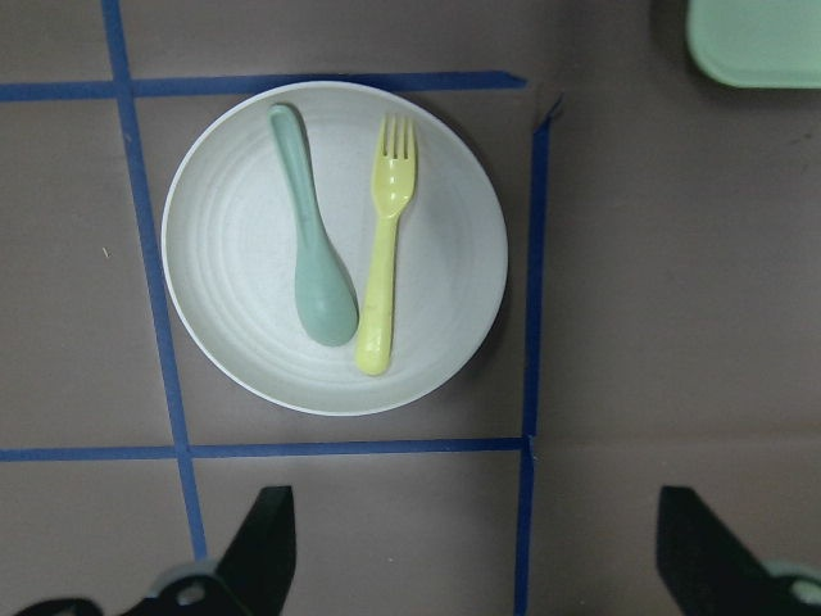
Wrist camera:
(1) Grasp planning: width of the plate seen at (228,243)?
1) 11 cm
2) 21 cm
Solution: 2
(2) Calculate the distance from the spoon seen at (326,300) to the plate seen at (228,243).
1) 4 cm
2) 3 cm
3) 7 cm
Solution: 3
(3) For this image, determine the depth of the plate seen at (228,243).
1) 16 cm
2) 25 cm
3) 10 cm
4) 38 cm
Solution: 4
